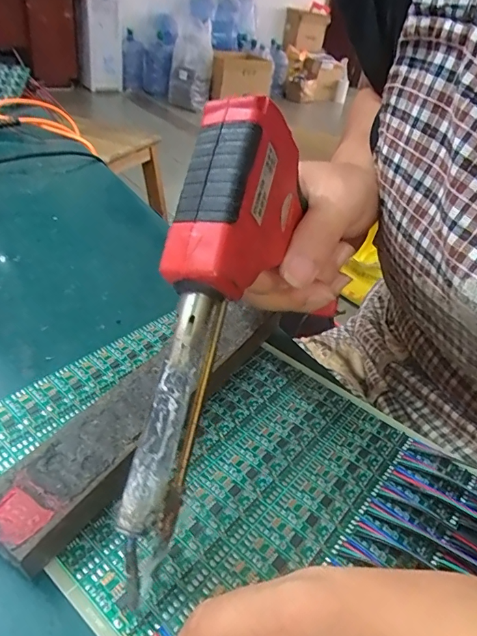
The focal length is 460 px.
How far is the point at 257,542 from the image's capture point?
0.18m

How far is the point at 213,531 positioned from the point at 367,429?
98 mm

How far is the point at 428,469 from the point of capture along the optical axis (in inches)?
8.70

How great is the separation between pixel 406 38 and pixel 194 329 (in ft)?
0.55

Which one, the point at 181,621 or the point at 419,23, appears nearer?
the point at 181,621

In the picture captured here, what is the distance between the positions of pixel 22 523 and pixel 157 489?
0.05m

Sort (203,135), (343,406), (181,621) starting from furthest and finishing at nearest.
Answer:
(343,406) > (203,135) > (181,621)

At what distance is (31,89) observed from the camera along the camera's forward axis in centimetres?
72.5

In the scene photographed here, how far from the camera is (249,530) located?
186mm

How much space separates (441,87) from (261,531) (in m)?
0.21

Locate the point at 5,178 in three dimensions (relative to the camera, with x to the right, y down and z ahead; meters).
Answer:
(-0.223, -0.133, 0.436)

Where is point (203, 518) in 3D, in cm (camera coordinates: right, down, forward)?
(-1.4, 8.2, 18.7)

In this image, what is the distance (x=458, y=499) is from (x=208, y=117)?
7.85 inches

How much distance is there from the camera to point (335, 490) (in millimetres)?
205

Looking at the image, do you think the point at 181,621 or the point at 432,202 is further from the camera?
the point at 432,202

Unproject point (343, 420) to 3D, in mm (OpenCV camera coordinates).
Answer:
(56, 55, 241)

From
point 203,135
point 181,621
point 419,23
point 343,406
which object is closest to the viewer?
point 181,621

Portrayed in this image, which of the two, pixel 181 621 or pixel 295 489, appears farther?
pixel 295 489

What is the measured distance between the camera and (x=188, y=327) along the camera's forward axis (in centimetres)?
16.5

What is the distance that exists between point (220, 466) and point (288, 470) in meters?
0.03

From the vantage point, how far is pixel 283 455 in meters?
0.22

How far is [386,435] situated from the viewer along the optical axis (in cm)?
23.6

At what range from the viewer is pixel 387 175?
23.6cm
